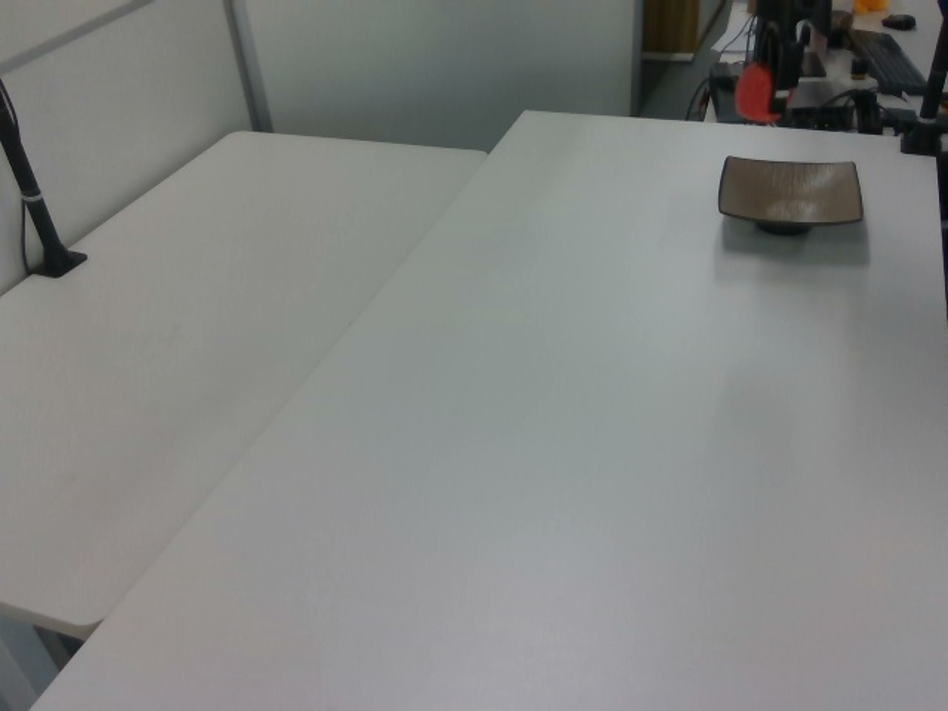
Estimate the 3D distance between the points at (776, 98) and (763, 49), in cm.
8.0
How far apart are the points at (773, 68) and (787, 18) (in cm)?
6.6
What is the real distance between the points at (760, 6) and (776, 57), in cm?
7.0
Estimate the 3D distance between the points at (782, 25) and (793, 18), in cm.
1.5
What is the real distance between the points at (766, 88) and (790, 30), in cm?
12.6
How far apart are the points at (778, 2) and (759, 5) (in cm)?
3.0
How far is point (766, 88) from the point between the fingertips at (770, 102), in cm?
3.5
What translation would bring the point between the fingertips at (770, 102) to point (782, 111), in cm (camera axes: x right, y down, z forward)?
0.5, 2.2, -3.4
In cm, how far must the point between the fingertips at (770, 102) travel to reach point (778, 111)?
4.5
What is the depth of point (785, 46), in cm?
116.0
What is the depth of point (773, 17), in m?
1.172
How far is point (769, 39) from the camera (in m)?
1.202
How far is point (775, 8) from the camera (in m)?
1.165
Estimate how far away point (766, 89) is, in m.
1.296
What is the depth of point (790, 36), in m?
1.181
